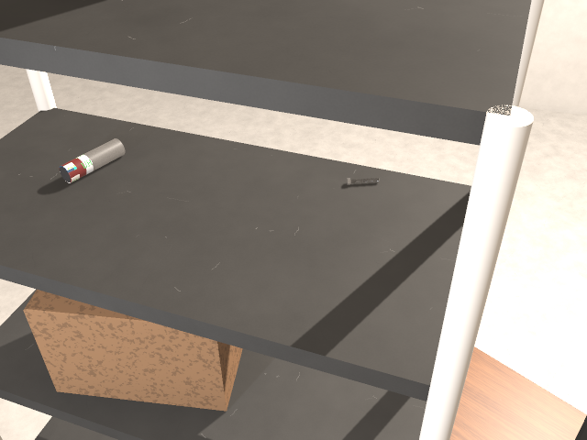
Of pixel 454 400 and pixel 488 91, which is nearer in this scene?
pixel 488 91

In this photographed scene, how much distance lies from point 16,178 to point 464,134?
360 millimetres

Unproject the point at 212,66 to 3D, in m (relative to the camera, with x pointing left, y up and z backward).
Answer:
(0.033, 0.062, -0.247)

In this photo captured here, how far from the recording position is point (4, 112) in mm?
3420

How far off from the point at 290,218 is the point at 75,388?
22.9 centimetres

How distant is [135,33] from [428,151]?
288.6cm

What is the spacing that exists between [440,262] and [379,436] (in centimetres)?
16.0

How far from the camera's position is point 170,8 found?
0.299 metres

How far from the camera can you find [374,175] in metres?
0.459

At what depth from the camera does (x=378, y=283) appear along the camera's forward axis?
370mm

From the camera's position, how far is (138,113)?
339.5 centimetres

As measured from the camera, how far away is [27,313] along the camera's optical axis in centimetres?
43.8

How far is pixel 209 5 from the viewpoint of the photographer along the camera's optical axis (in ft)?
0.993

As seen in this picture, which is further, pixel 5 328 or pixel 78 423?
pixel 5 328

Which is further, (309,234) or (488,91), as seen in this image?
(309,234)

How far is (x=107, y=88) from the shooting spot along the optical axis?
3637 millimetres

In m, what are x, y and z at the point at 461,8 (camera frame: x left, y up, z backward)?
(-0.081, 0.101, -0.295)
